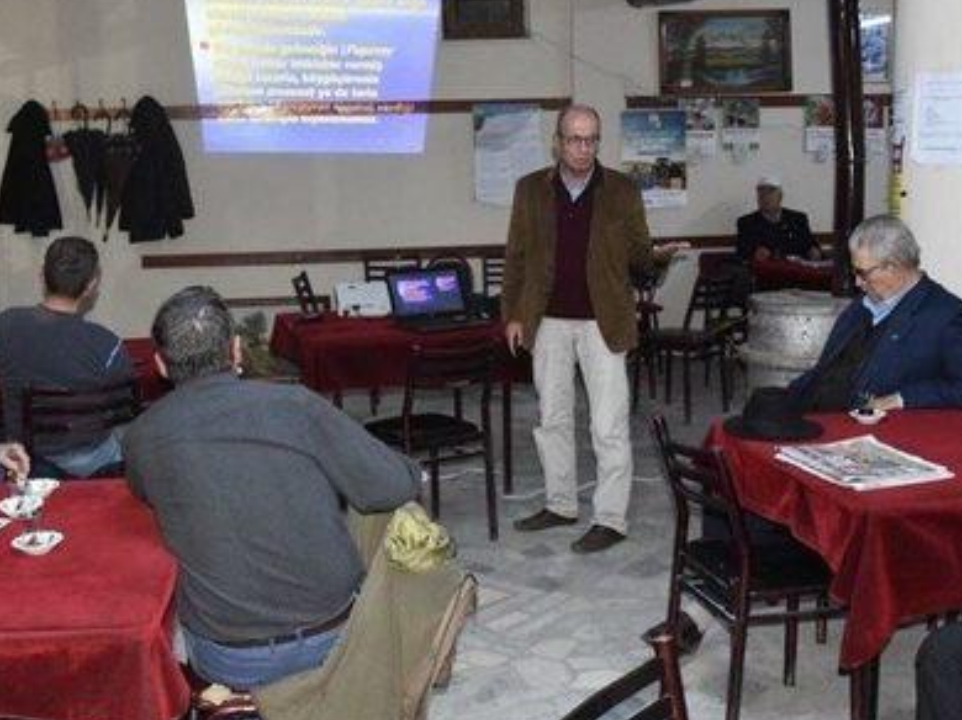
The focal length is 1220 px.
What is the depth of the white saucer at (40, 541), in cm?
249.7
